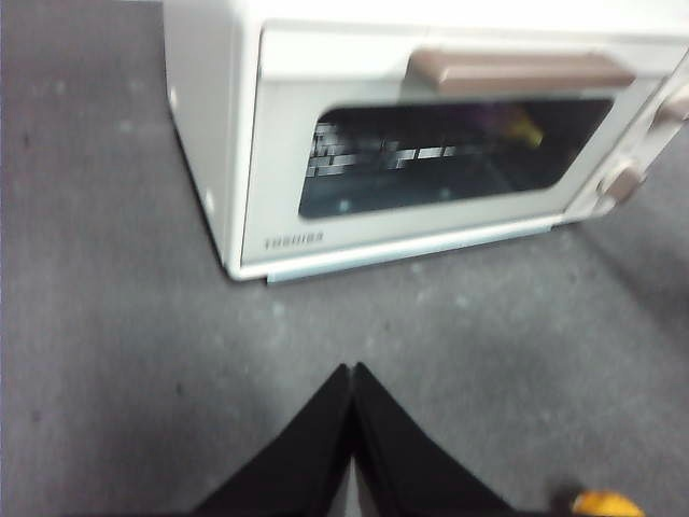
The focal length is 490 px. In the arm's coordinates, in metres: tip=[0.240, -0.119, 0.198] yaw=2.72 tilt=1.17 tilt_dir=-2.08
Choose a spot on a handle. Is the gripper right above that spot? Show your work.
Handle: at (455, 72)
Where the gripper would land: below the image
Gap right in the image ≈ 0.042 m
Gap up in the image ≈ 0.149 m
Image right, in the arm's axes = (cos(yaw), sin(yaw)) = (cos(2.72), sin(2.72)) = (-0.912, 0.409)
Image up, in the arm's axes = (-sin(yaw), cos(yaw)) = (-0.409, -0.912)
Move = gap right × image right + gap up × image up = 0.042 × (-0.912, 0.409) + 0.149 × (-0.409, -0.912) = (-0.099, -0.119) m
Target = tip + move = (0.240, -0.119) + (-0.099, -0.119) = (0.141, -0.238) m
Length of the move = √((-0.099)² + (-0.119)²) = 0.155 m
Lined up (within 0.02 m)? 0.155 ≥ 0.02, so no
